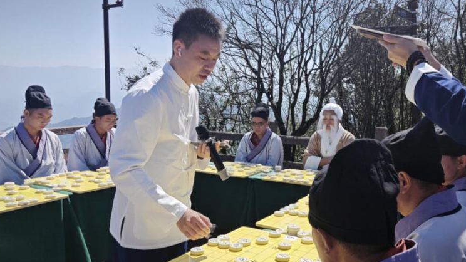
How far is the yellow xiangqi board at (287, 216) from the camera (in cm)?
260.4
